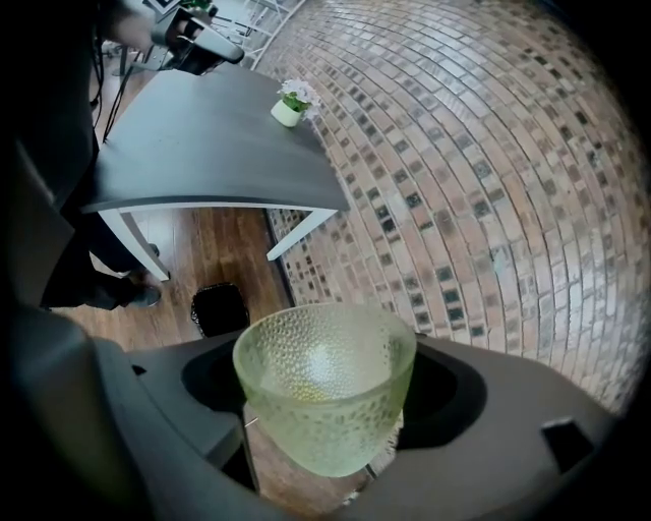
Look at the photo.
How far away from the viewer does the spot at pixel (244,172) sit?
Around 34.1 cm
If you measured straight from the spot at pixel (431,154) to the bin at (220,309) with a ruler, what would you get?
Around 109.5 cm
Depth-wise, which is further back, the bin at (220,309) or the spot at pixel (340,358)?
The bin at (220,309)
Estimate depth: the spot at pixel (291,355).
Around 10.0 cm
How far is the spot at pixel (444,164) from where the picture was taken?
Around 36.2 cm
